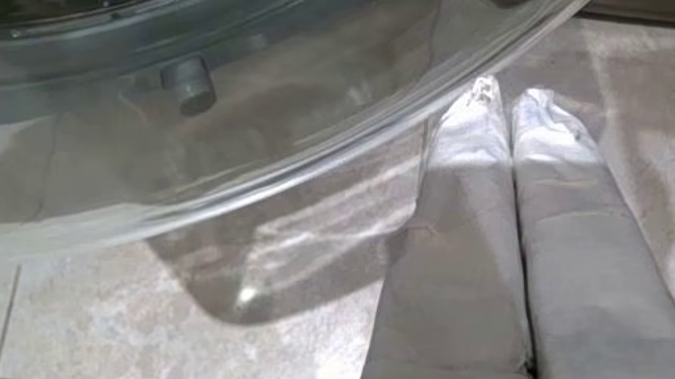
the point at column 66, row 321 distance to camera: 760 millimetres.
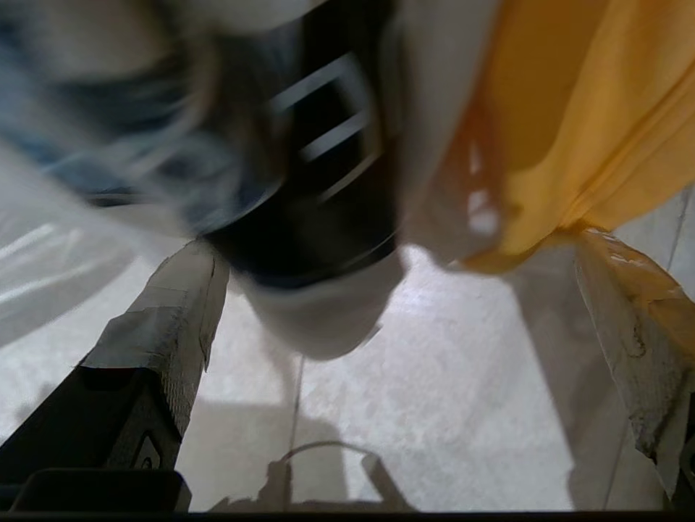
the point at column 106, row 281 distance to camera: 485 millimetres.
